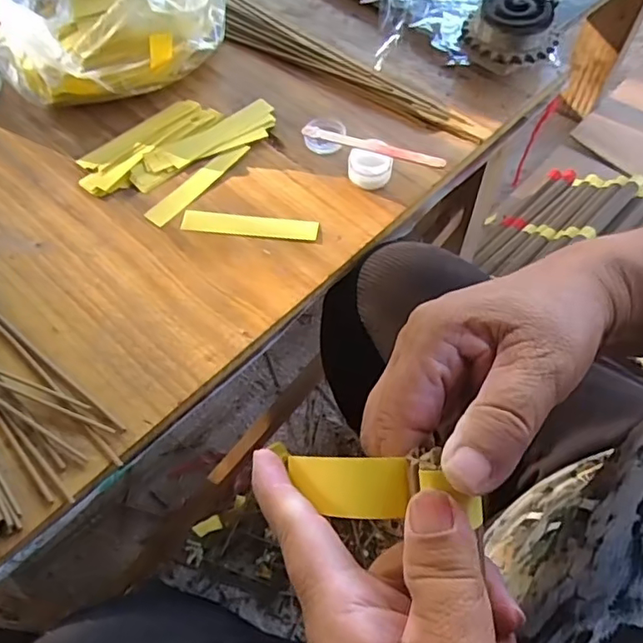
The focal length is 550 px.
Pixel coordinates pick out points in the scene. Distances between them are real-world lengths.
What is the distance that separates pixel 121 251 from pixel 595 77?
97.8 cm

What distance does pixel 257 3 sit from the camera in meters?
0.604

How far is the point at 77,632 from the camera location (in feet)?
1.031

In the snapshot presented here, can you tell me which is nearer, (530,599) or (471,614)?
(471,614)

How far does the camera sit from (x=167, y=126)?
0.510 m

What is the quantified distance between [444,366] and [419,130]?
36.8cm

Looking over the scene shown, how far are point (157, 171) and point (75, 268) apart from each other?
11.3 cm

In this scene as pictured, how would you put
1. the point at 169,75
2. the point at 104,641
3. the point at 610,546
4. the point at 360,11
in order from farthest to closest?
the point at 360,11 > the point at 169,75 > the point at 104,641 > the point at 610,546

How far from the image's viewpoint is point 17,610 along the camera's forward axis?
0.501 m

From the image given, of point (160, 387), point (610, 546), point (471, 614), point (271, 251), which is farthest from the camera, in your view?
point (271, 251)

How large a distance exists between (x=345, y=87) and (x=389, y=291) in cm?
23.2

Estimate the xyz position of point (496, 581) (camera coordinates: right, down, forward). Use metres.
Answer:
(0.060, 0.089, 0.189)

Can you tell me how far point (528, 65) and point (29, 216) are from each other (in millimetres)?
472

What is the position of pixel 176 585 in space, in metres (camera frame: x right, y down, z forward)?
(-0.183, 0.334, 0.701)

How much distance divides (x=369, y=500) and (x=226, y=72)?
1.621 feet

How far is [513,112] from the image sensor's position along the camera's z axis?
51.9 centimetres

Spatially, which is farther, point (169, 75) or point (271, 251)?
point (169, 75)

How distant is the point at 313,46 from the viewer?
566mm

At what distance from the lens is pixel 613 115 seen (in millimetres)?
1066

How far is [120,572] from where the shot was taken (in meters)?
0.715

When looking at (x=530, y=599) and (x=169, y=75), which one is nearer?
(x=530, y=599)

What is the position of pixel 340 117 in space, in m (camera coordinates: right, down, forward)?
(0.017, -0.189, 0.514)

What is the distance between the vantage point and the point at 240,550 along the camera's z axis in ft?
2.363
